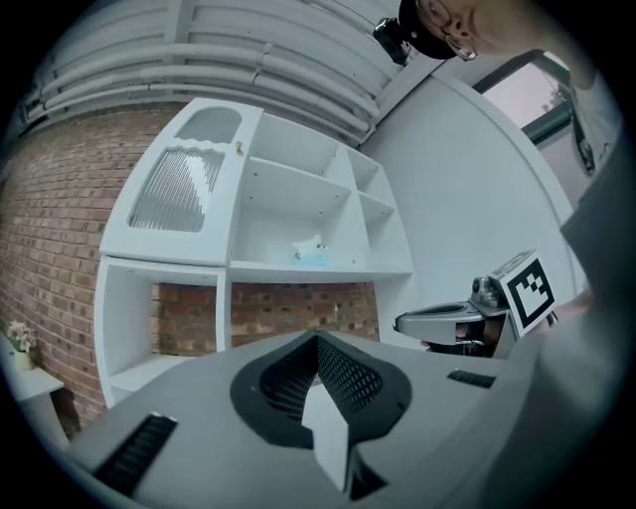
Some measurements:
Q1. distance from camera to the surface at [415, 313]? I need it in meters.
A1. 0.177 m

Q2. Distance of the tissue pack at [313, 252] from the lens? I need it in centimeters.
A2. 41.6 cm

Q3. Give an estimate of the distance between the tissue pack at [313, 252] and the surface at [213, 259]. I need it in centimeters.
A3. 24.9 cm

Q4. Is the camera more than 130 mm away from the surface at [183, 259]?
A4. yes

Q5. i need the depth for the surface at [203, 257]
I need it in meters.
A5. 0.240 m

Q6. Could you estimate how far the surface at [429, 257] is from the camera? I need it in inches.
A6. 31.9 in

